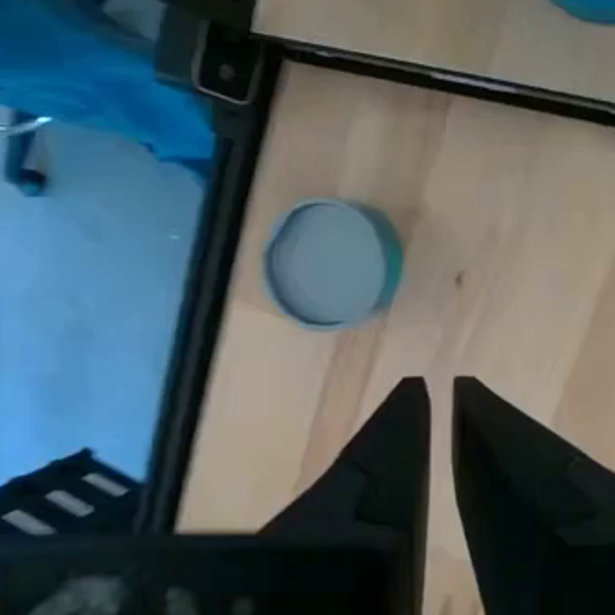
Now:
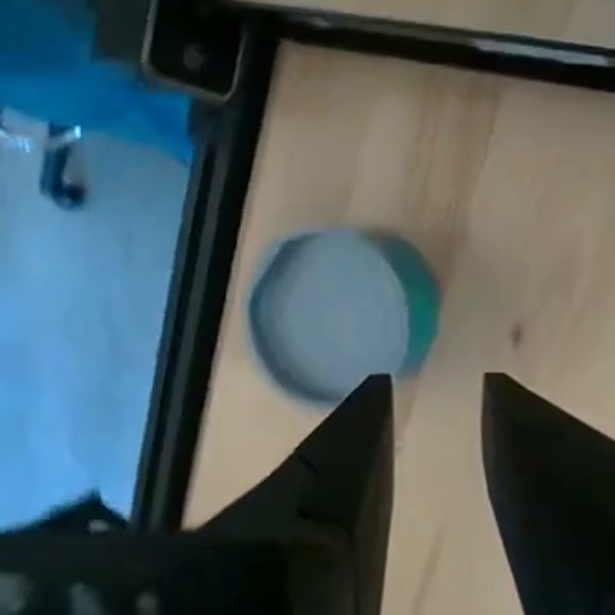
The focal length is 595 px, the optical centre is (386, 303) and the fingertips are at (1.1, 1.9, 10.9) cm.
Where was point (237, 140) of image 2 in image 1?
[251, 135]
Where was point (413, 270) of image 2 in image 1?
[386, 231]
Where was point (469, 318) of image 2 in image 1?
[425, 267]
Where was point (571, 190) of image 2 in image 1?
[496, 176]
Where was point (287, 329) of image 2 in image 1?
[293, 275]
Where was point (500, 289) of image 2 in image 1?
[446, 247]
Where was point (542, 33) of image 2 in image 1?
[474, 71]
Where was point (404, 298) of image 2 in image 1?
[381, 250]
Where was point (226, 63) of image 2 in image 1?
[245, 77]
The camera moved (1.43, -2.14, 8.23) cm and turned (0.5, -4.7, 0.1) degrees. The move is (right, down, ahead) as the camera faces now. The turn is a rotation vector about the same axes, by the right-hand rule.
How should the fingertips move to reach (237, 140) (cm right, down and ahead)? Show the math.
Match in image 1: (251, 135)
Lens distortion: small
With the camera's turn undone = (251, 135) rotated by (-0.5, 4.7, -0.1) degrees = (301, 143)
Shift in x = 301 - 237 = 64 px
Pixels from centre = 301 - 386 = -85 px
Depth = (focal length × move right - pixels from centre × move ahead) / shift = (595 × 1.43 - (-85) × 8.23) / 64 = (850.85 - (-699.55)) / 64 = 1550.4 / 64 = 24.2 cm
Right of the camera = (x - centre x) × depth / focal length = (237 - 386) × 24.2 / 595 = -6.1 cm
Down from the camera = (y - centre y) × depth / focal length = (140 - 303) × 24.2 / 595 = -6.6 cm
From the fingertips = (right, down, depth) - fingertips = (-6.1, -6.6, 24.2) - (1.1, 1.9, 10.9) = (-7.2, -8.5, 13.3) cm
Between the fingers? no
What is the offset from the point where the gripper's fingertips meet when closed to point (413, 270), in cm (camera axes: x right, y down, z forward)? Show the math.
Match in image 1: (386, 231)
Lens distortion: small
With the camera's turn undone = (386, 231) rotated by (-0.5, 4.7, -0.1) degrees = (435, 236)
Shift in y = 236 - 270 = -34 px
Pixels from centre = 236 - 303 = -67 px
Depth = (focal length × move down - pixels from centre × move ahead) / shift = (595 × (-2.14) - (-67) × 8.23) / (-34) = (-1273.3 - (-551.41)) / (-34) = -721.89 / (-34) = 21.2 cm
Right of the camera = (x - centre x) × depth / focal length = (413 - 386) × 21.2 / 595 = 1.0 cm
Down from the camera = (y - centre y) × depth / focal length = (270 - 303) × 21.2 / 595 = -1.2 cm
From the fingertips = (right, down, depth) - fingertips = (1.0, -1.2, 21.2) - (1.1, 1.9, 10.9) = (-0.1, -3.1, 10.3) cm
Between the fingers? no
